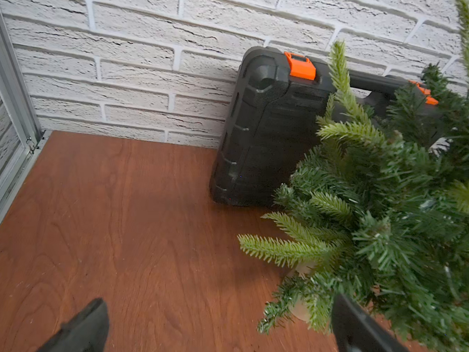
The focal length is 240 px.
Right now, the tree located at (419,207) is 215 mm from the gripper tips.
